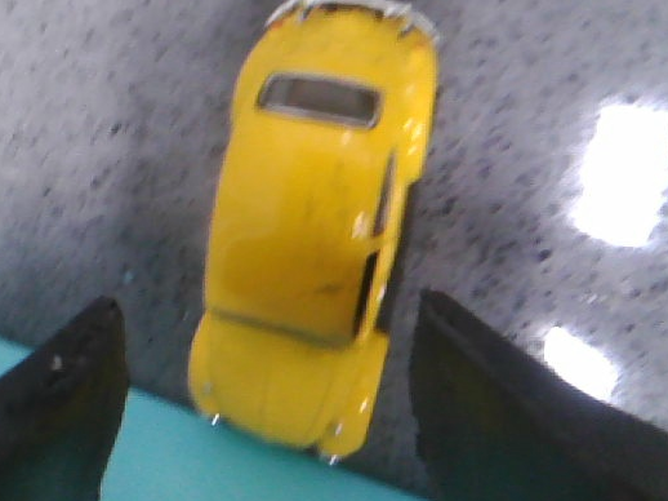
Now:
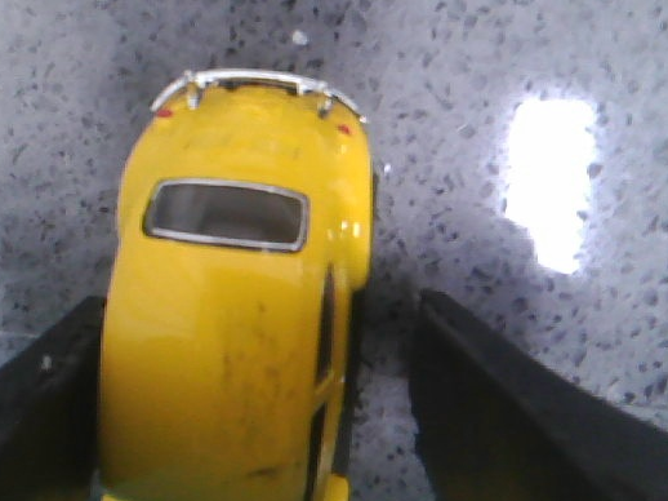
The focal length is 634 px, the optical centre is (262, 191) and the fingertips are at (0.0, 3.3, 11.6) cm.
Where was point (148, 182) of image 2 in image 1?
[263, 73]
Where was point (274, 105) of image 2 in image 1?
[364, 23]
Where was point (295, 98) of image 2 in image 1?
[381, 21]
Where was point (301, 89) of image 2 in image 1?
[387, 12]
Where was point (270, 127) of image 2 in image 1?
[359, 38]
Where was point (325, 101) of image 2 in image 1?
[405, 23]
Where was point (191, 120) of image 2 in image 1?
[298, 30]
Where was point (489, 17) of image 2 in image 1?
out of view
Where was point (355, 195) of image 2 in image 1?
[420, 100]
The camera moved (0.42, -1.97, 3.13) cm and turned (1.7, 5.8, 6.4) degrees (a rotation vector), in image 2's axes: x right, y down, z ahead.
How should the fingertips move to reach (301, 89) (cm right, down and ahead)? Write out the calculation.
Match in image 1: (387, 12)
Lens distortion: small
With the camera's turn undone = (387, 12) rotated by (-1.7, -5.8, -6.4) degrees = (302, 25)
Parallax in y = 25 - 89 = -64 px
Pixels from centre = 25 - 191 = -166 px
Depth = (focal length * move down - pixels from centre * move ahead) / parallax = (634 * (-1.97) - (-166) * 3.13) / (-64) = (-1248.98 - (-519.58)) / (-64) = -729.4 / (-64) = 11.4 cm
Right of the camera = (x - centre x) * depth / focal length = (301 - 262) * 11.4 / 634 = 0.7 cm
Down from the camera = (y - centre y) * depth / focal length = (89 - 191) * 11.4 / 634 = -1.8 cm
Offset = (right, down, depth) - fingertips = (0.7, -1.8, 11.4) - (0.0, 3.3, 11.6) = (0.7, -5.1, -0.2) cm
Between the fingers? no
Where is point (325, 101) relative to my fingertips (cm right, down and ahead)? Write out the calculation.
Match in image 1: (405, 23)
Lens distortion: small
With the camera's turn undone = (405, 23) rotated by (-1.7, -5.8, -6.4) degrees = (320, 34)
Parallax in y = 34 - 101 = -67 px
Pixels from centre = 34 - 191 = -157 px
Depth = (focal length * move down - pixels from centre * move ahead) / parallax = (634 * (-1.97) - (-157) * 3.13) / (-67) = (-1248.98 - (-491.41)) / (-67) = -757.57 / (-67) = 11.3 cm
Right of the camera = (x - centre x) * depth / focal length = (325 - 262) * 11.3 / 634 = 1.1 cm
Down from the camera = (y - centre y) * depth / focal length = (101 - 191) * 11.3 / 634 = -1.6 cm
Offset = (right, down, depth) - fingertips = (1.1, -1.6, 11.3) - (0.0, 3.3, 11.6) = (1.1, -4.9, -0.3) cm
Between the fingers? no
